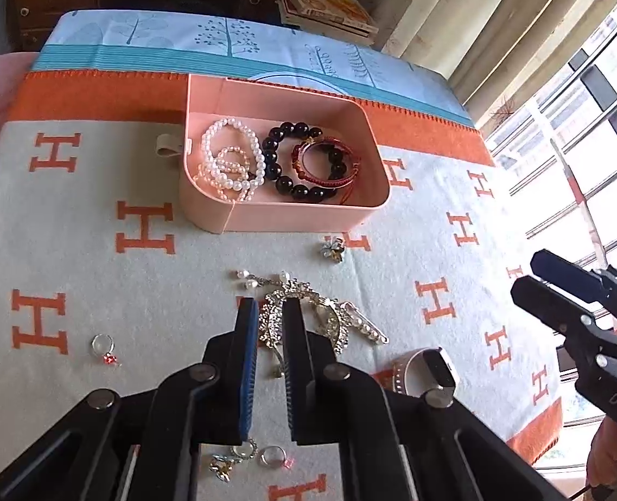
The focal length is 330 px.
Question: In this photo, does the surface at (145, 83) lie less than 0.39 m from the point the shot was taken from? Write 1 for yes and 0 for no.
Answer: 1

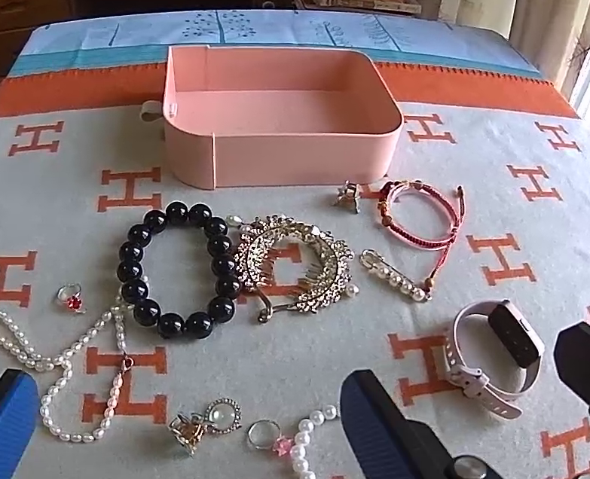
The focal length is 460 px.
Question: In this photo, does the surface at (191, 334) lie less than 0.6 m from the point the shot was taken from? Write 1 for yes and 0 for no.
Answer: 1

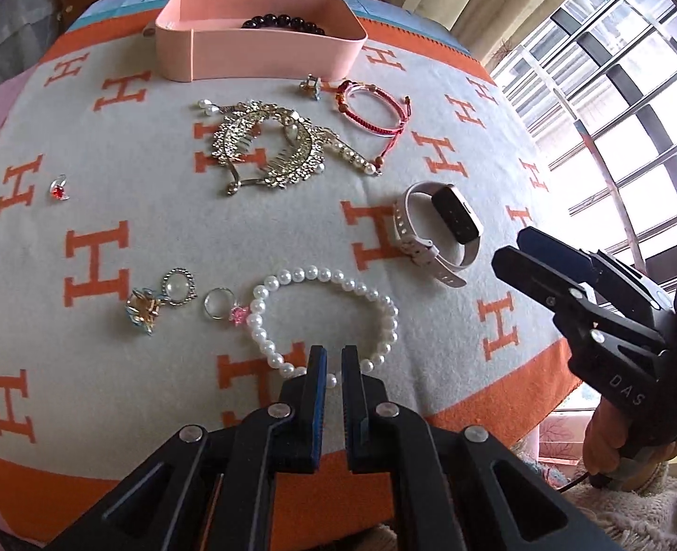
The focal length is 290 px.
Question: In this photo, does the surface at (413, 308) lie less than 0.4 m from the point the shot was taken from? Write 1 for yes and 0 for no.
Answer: 1

